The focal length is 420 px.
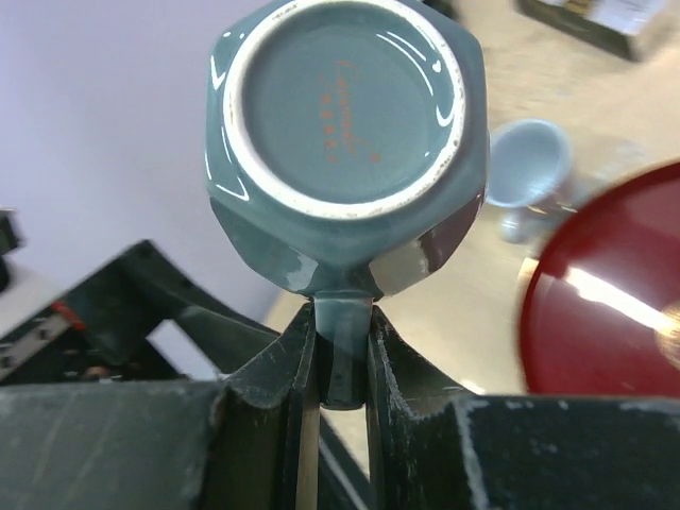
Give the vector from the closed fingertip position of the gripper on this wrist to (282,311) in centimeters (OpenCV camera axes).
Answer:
(-11.0, 6.6, 55.1)

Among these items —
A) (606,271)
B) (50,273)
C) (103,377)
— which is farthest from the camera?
(50,273)

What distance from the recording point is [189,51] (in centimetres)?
50.8

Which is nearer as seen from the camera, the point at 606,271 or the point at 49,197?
the point at 606,271

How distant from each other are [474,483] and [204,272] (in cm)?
67.6

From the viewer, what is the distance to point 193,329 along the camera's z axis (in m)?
0.256

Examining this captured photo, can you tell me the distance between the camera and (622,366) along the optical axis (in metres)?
0.359

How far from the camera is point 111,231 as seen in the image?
55.9 centimetres

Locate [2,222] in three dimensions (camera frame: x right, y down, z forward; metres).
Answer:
(-0.172, -0.019, 0.206)

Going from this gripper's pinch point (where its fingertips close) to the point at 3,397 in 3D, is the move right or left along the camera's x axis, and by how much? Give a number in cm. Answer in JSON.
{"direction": "left", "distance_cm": 2.7}

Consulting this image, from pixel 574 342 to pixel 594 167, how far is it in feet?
0.590

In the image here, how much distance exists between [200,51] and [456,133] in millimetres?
535

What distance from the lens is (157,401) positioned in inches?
1.32

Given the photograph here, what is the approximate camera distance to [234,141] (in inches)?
2.99

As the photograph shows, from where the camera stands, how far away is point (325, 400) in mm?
110

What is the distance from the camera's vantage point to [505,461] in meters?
0.030

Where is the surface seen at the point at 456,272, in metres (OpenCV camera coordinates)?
(0.128, 0.013, 0.498)

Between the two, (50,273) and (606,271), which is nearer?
(606,271)

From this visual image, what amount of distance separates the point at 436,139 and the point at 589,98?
46.6 centimetres

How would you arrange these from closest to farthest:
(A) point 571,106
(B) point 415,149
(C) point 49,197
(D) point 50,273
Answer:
(B) point 415,149 < (A) point 571,106 < (C) point 49,197 < (D) point 50,273

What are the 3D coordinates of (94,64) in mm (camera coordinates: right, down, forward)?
(-287, -222, 465)

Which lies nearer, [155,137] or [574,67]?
[574,67]

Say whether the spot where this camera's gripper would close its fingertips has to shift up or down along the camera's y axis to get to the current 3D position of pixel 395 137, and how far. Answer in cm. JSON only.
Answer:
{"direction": "up", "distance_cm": 4.2}

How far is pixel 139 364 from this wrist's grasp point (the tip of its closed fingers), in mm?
170

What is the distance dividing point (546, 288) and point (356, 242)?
39.2 cm

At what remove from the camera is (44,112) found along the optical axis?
1.505ft

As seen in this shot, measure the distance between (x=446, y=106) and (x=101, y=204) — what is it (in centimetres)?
57.1
